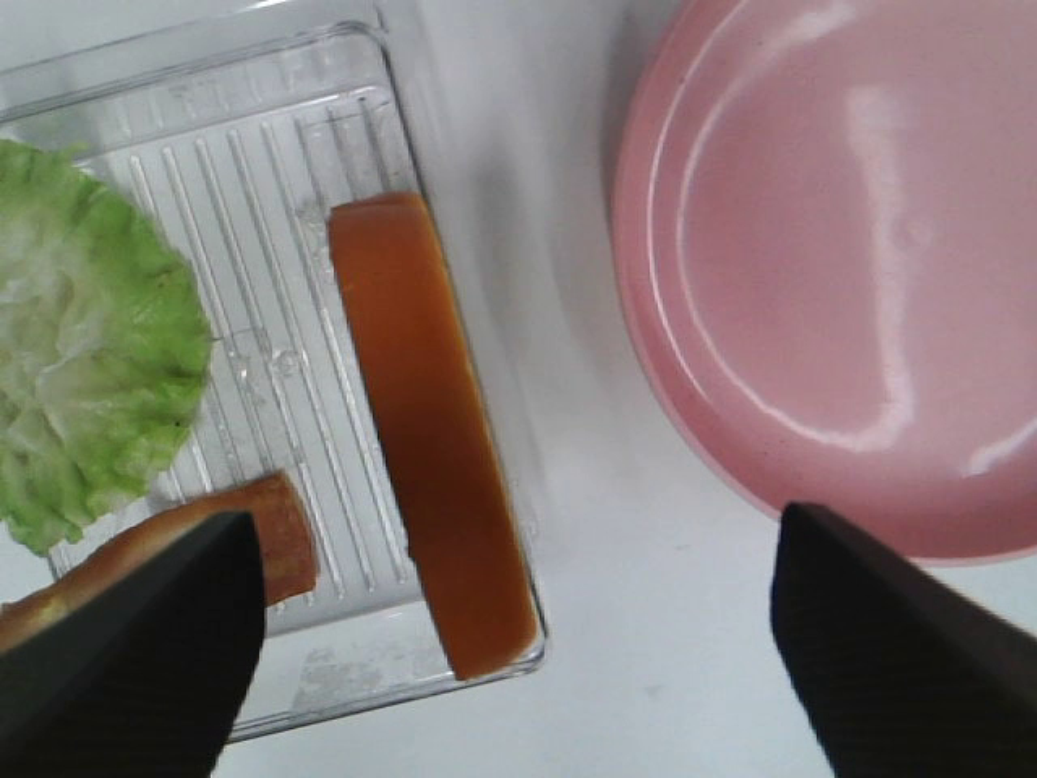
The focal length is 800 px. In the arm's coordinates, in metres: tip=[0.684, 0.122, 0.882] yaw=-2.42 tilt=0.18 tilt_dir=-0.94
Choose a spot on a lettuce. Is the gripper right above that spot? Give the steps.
Lettuce: pixel (106, 341)
Spot straight below the gripper: (511, 512)
Offset right in the picture ≈ -0.124 m
Offset up in the picture ≈ 0.009 m
Picture right, in the arm's axes = (cos(yaw), sin(yaw)) = (cos(-2.42), sin(-2.42)) = (-0.751, -0.661)
Picture up, in the arm's axes = (-sin(yaw), cos(yaw)) = (0.661, -0.751)
Move = offset right × picture right + offset up × picture up = -0.124 × (-0.751, -0.661) + 0.009 × (0.661, -0.751) = (0.099, 0.075) m
New position = tip + move = (0.684, 0.122) + (0.099, 0.075) = (0.783, 0.197) m
Distance to move = √(0.099² + 0.075²) = 0.124 m
Lined up (within 0.02 m)? 0.124 ≥ 0.02, so no
